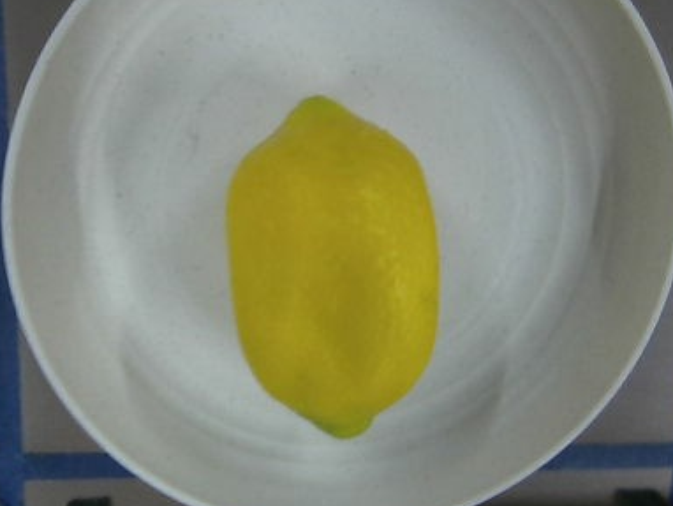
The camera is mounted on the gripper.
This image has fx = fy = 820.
**Question:** Camera distance of the point at [437, 362]? In m, please.
**Answer:** 0.276 metres

**Question:** Say the depth of the point at [386, 344]. In m, please.
**Answer:** 0.204 metres

**Question:** The point at [501, 163] is how far from the point at [437, 362]? In m, please.
**Answer:** 0.069 metres

